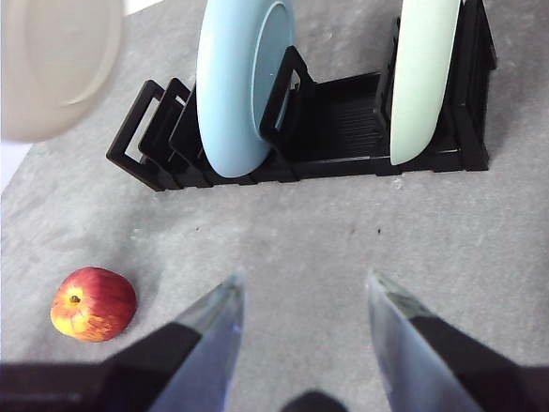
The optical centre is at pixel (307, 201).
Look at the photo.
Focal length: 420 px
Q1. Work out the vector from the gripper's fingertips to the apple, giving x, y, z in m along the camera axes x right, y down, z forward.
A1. (-0.204, 0.075, 0.270)

